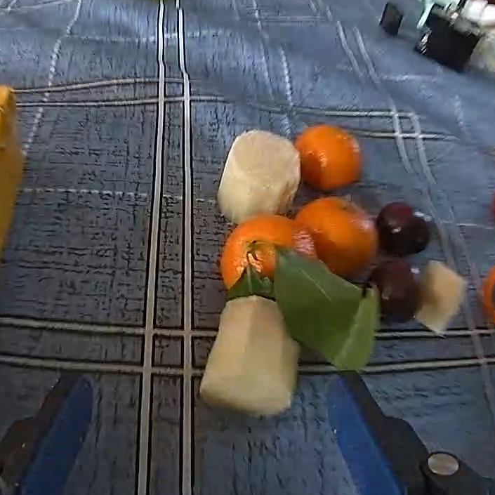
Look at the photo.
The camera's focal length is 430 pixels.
Check this for me: is the green leaf wider than 6 cm?
no

Is the green leaf sitting left or right of the blue checked cloth @ column 108, row 227 in the photo?
right

Does the green leaf need to move down or up in the image so that it reaches the blue checked cloth @ column 108, row 227?
up

